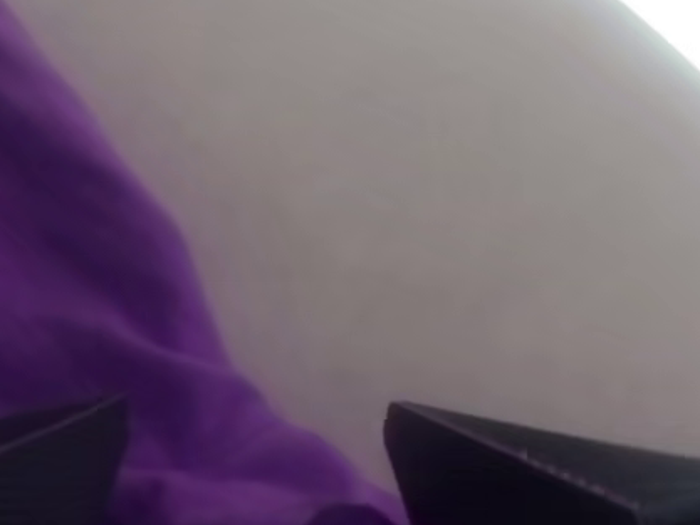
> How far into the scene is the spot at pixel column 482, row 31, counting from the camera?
19.6 cm
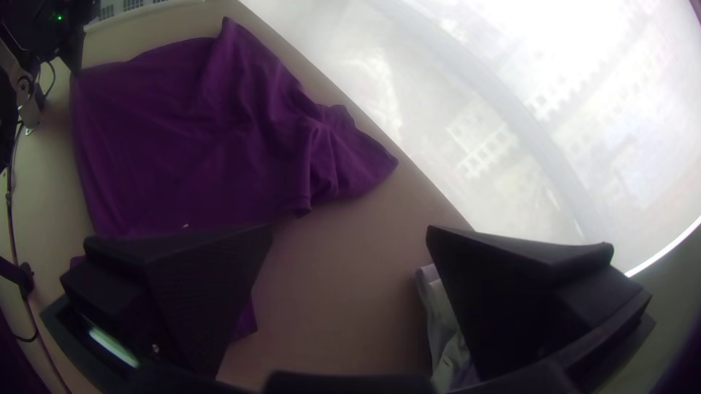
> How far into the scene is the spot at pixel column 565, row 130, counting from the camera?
42.0 cm
